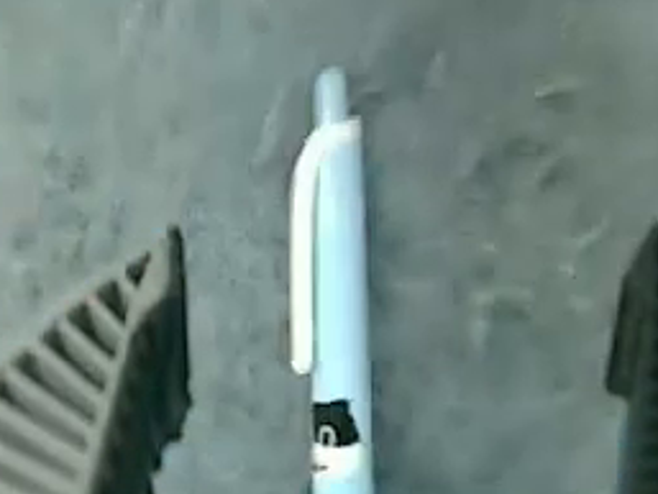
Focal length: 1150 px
point-to-point distance the light blue pen at x=326, y=272–the spot at x=101, y=101: 51 mm
the spot at x=577, y=400 camera distance: 217 mm
the light blue pen at x=326, y=272 camera range: 205 mm
the spot at x=331, y=285 z-depth: 205 mm
nearest to cam (the spot at x=101, y=101|the spot at x=646, y=410): The spot at x=646, y=410
the spot at x=569, y=344 z-depth: 216 mm
viewer distance to the spot at x=385, y=259: 213 mm
